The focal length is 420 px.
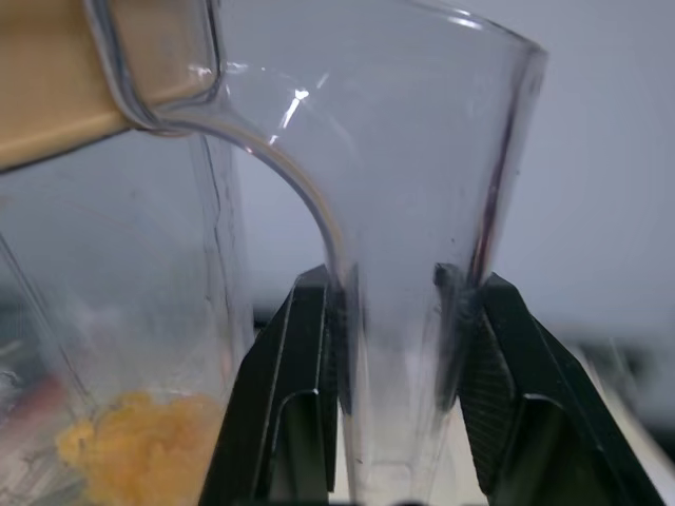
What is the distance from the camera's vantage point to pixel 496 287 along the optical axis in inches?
2.98

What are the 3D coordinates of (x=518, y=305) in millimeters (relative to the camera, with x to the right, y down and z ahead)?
(33, 9, 74)

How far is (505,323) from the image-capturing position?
0.070 metres

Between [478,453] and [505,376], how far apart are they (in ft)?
0.069

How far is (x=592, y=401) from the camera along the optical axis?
0.061 m

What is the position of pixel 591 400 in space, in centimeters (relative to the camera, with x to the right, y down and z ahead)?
(3.8, 2.2, 6.1)

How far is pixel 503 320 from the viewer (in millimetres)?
70

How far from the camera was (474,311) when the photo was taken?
7.0cm

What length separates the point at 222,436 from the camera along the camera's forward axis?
59 millimetres

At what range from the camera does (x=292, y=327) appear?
0.235 ft

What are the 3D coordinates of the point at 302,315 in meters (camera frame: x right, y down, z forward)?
(-0.006, 0.011, 0.073)

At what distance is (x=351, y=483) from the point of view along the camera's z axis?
0.316ft

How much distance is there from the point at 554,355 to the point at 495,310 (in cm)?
1.1

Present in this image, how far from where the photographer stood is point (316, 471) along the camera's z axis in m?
0.072
